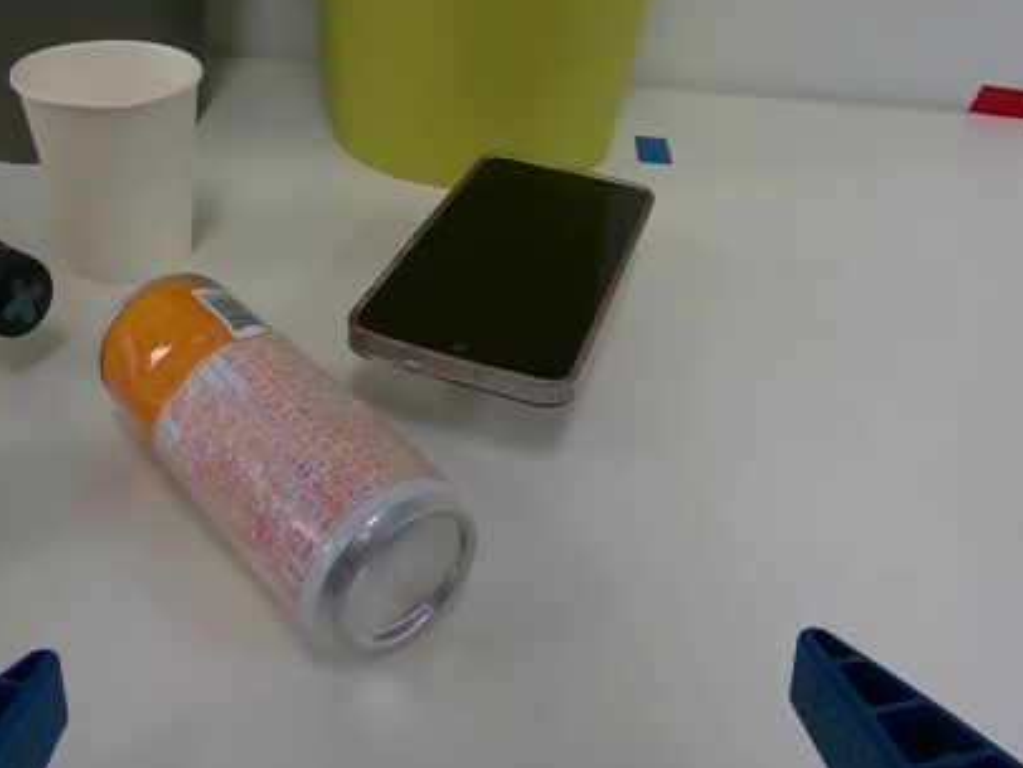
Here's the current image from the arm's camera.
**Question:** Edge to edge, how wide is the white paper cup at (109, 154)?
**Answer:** 59 millimetres

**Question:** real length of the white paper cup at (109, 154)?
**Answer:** 100 millimetres

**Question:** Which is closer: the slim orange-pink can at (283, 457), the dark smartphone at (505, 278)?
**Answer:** the slim orange-pink can

